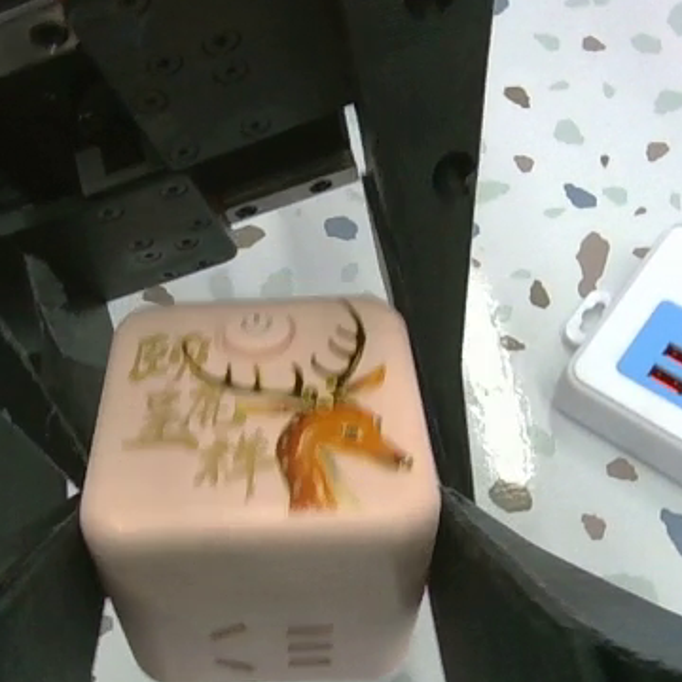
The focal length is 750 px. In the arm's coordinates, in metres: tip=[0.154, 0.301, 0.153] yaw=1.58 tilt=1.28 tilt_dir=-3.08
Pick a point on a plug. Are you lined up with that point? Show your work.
Plug: at (258, 499)
Going straight down, the gripper lands at: (265, 504)
Gap right in the picture ~ 0.006 m
Gap up in the picture ~ -0.010 m
Picture right, in the arm's axes = (cos(yaw), sin(yaw)) = (cos(1.58), sin(1.58)) = (-0.009, 1.000)
Picture up, in the arm's axes = (-sin(yaw), cos(yaw)) = (-1.000, -0.009)
Move = gap right * picture right + gap up * picture up = 0.006 * (-0.009, 1.000) + (-0.010) * (-1.000, -0.009) = (0.010, 0.006) m
Target = tip + move = (0.154, 0.301) + (0.010, 0.006) = (0.164, 0.307) m
Distance to move = sqrt(0.010**2 + 0.006**2) = 0.012 m
Lined up (within 0.02 m)? 0.012 < 0.02, so yes
